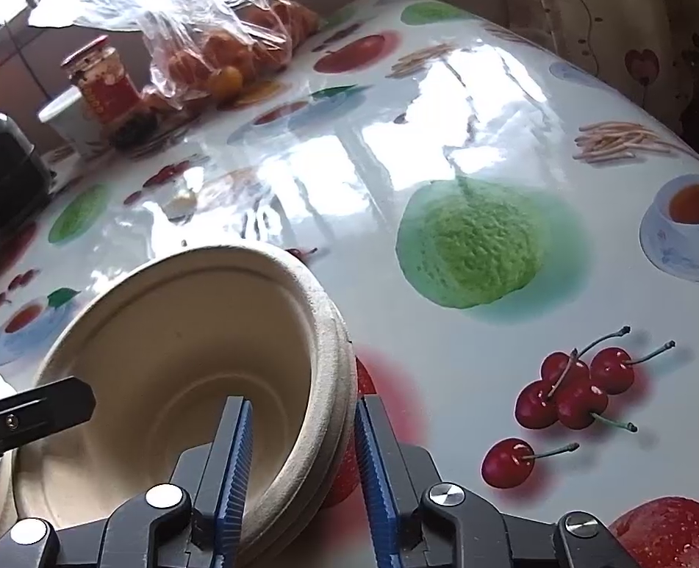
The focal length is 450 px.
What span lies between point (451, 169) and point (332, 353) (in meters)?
0.171

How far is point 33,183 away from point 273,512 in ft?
1.791

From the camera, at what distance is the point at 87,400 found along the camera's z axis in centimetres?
14.8

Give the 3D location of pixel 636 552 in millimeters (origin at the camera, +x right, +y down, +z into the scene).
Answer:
(94, 83, 103)

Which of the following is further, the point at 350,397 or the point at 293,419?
the point at 293,419

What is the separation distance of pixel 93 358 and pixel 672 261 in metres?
0.252

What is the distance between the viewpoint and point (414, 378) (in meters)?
0.176

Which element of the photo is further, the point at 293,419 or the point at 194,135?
the point at 194,135

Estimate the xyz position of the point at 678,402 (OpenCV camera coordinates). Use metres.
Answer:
(0.120, 0.041, 0.127)

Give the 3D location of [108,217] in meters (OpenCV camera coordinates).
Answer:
(-0.214, -0.061, 0.361)

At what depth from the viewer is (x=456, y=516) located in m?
0.073

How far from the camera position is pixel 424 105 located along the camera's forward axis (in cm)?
31.0

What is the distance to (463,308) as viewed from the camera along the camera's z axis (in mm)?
190

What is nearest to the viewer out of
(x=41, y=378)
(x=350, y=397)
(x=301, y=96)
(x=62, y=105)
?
(x=350, y=397)

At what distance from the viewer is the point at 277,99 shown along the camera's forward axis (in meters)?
0.413

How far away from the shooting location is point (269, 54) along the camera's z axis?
44.4 cm

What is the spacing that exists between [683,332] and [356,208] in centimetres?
18.3

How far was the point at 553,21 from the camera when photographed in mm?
417

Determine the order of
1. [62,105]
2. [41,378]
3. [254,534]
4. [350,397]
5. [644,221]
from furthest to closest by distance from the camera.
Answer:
[62,105] → [644,221] → [41,378] → [350,397] → [254,534]

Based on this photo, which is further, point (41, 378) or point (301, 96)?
point (301, 96)

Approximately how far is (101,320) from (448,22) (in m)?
0.417

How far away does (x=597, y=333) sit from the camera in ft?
0.519

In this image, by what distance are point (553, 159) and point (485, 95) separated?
0.092 meters
